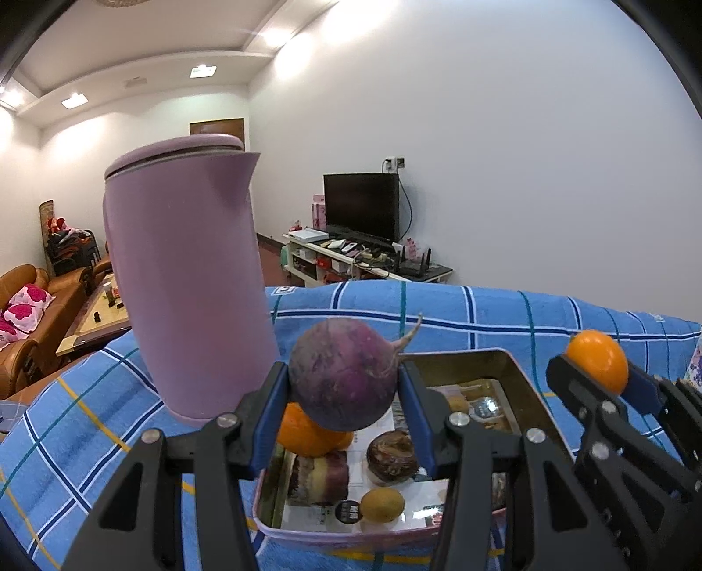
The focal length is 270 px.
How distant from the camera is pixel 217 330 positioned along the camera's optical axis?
0.594 feet

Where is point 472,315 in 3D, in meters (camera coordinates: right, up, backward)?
(0.145, -0.016, -0.279)

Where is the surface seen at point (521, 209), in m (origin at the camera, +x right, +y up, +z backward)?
(0.882, 0.451, -1.065)

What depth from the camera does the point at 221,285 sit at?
175 mm

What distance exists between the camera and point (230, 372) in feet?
0.64

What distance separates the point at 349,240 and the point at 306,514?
76.55 inches

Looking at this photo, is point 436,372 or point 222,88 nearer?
point 436,372

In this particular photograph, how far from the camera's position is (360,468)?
171 millimetres

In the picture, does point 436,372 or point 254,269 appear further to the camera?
point 436,372

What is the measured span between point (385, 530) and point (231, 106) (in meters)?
4.80

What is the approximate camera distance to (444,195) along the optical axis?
141.1cm

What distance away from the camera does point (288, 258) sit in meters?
2.55

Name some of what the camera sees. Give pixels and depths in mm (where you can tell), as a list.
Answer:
- dark round root (392,457): 156 mm
- shallow pink tin tray (333,538)
- tall lilac kettle (188,285): 159 mm
- blue checked cloth (482,316): 275 mm
- round purple turnip (344,373): 99 mm
- small yellow fruit (381,505): 126 mm

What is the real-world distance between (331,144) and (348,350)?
242.0 centimetres

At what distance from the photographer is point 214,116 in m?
3.09

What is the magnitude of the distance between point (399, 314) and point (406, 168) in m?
1.59

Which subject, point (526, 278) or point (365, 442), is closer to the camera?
point (365, 442)

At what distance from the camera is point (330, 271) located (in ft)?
6.67
